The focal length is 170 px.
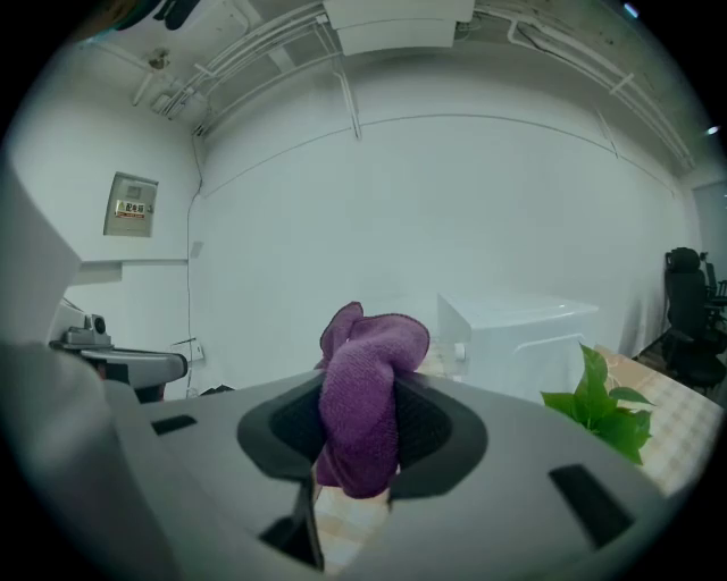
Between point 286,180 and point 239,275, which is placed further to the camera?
point 239,275

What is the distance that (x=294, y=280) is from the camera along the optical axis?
1097 millimetres

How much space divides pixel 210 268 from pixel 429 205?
74.11 inches

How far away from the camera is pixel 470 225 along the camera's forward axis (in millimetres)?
833

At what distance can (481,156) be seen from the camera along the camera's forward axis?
2.511ft

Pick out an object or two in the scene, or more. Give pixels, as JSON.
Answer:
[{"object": "cloth", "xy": [361, 412]}]

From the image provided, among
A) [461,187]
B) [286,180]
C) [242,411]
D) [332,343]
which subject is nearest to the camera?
[242,411]

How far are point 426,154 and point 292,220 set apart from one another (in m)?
0.95

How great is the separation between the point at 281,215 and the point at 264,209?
183 mm

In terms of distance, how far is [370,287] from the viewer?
3.248 feet

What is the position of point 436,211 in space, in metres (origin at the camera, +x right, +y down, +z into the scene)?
(0.415, -0.428, 0.869)

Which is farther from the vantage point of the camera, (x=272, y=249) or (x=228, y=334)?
(x=228, y=334)

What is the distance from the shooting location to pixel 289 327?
1.14 metres

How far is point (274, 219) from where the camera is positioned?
1.10 meters

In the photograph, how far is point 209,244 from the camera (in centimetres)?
129.1

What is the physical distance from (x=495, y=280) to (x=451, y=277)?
268 millimetres

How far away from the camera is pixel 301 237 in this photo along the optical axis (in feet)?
3.47

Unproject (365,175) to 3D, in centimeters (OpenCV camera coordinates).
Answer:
(1.7, -68.6, 93.3)
